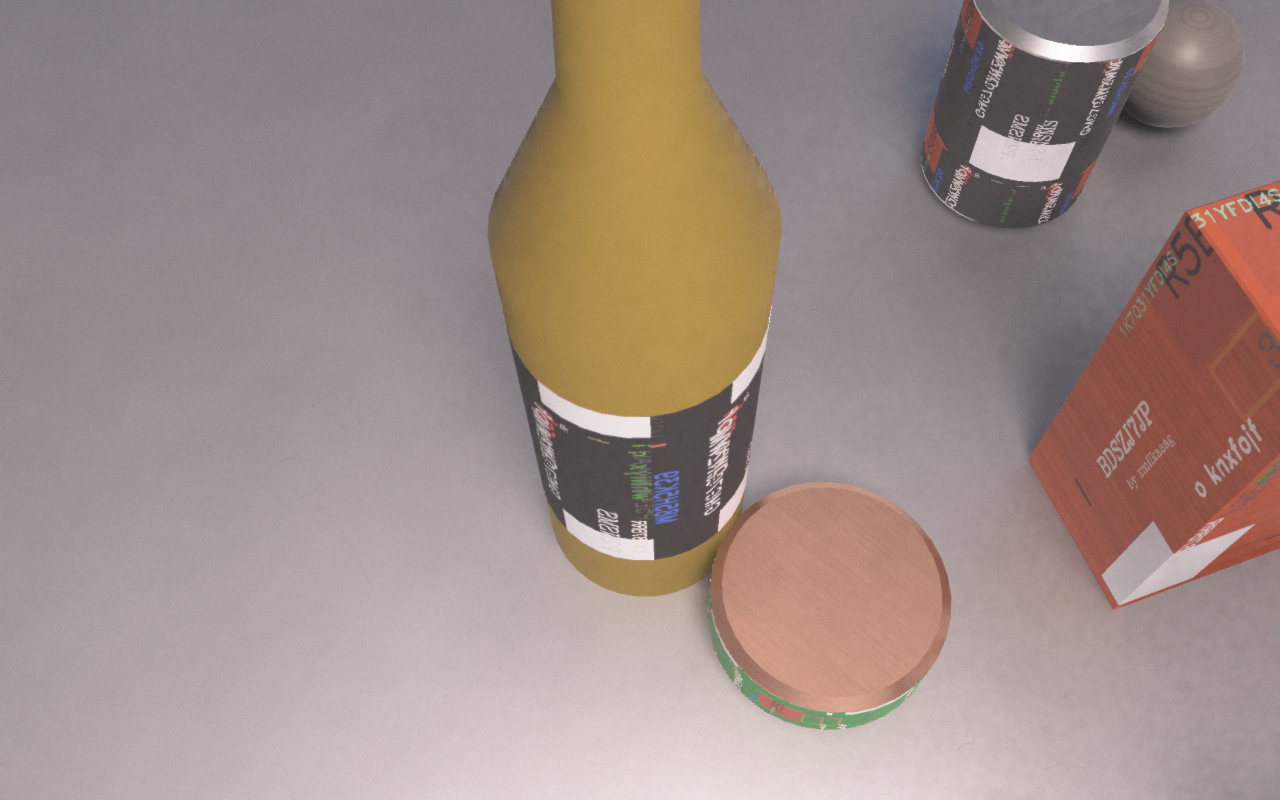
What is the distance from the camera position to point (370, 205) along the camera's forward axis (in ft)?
1.777

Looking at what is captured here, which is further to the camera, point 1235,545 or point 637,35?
point 1235,545

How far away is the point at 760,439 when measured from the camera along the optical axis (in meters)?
0.482

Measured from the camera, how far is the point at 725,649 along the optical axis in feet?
1.352

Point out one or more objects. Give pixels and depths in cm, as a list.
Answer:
- can (827, 605): 41.2 cm

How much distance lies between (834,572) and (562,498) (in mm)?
101

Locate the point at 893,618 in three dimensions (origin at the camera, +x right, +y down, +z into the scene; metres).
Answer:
(0.088, 0.076, 0.409)

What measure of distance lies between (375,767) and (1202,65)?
1.454 ft

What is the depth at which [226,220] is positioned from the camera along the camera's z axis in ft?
1.770

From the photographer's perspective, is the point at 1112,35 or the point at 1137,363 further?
the point at 1112,35

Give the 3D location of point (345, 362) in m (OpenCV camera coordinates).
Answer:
(-0.125, -0.016, 0.503)

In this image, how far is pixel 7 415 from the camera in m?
0.494

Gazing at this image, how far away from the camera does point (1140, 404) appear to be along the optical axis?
1.255 ft

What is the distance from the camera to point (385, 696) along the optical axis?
17.14 inches

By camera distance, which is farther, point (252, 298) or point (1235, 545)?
point (252, 298)

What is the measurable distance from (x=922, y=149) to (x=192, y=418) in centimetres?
34.2

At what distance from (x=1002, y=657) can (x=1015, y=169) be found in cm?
19.9

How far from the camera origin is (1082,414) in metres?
0.421
